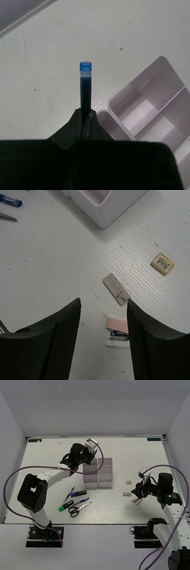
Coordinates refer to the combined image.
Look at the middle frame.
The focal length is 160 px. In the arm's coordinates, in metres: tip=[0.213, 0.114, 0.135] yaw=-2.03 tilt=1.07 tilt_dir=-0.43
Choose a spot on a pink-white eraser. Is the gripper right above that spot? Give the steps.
Pink-white eraser: at (116, 324)
Going straight down, the gripper lands at: (110, 307)
Gap right in the picture ≈ 0.010 m
Gap up in the picture ≈ -0.026 m
Picture right, in the arm's axes = (cos(yaw), sin(yaw)) = (cos(-2.03), sin(-2.03)) = (-0.443, -0.896)
Picture up, in the arm's axes = (-sin(yaw), cos(yaw)) = (0.896, -0.443)
Move = gap right * picture right + gap up * picture up = 0.010 * (-0.443, -0.896) + (-0.026) * (0.896, -0.443) = (-0.028, 0.003) m
New position = tip + move = (0.213, 0.114) + (-0.028, 0.003) = (0.185, 0.117) m
Length of the move = sqrt((-0.028)^2 + 0.003^2) = 0.028 m
Lined up (within 0.02 m)? 0.028 >= 0.02, so no
